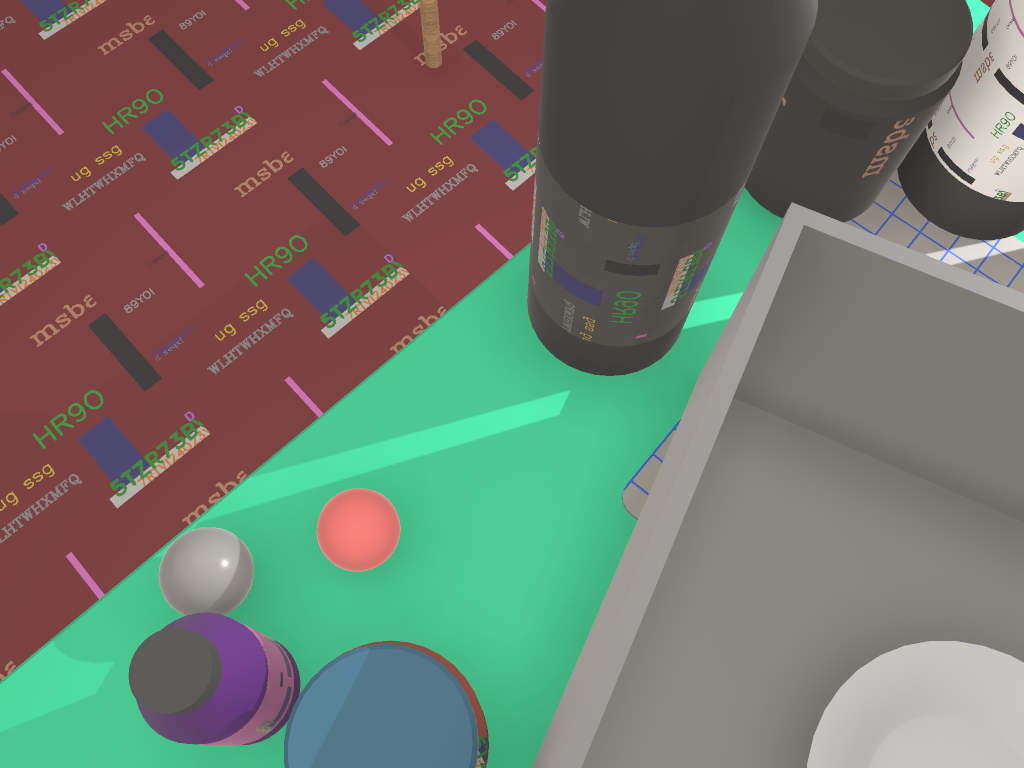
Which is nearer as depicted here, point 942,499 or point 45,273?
point 942,499

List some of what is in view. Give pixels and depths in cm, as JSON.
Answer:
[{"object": "ball", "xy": [358, 529], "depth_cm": 43.8}, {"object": "jar", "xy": [859, 102], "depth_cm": 44.1}]

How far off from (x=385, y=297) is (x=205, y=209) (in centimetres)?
32.6

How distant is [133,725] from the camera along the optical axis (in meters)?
0.44

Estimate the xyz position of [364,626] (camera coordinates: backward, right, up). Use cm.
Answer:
(-46.0, -7.2, -11.8)

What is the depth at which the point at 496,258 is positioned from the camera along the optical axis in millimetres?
1461

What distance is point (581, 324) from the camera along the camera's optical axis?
458 mm

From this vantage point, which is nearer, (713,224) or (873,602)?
(713,224)

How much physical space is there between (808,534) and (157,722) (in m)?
0.31

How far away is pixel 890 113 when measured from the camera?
44.1 centimetres

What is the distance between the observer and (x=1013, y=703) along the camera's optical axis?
0.44 m

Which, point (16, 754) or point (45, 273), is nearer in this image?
point (16, 754)

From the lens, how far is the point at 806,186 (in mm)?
503

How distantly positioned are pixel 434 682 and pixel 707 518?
0.19 meters

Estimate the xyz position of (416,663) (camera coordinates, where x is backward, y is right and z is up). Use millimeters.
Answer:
(-353, -36, -104)

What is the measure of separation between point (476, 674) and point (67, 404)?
1.11m

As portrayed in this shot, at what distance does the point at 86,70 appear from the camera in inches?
62.14

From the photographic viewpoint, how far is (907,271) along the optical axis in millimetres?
346
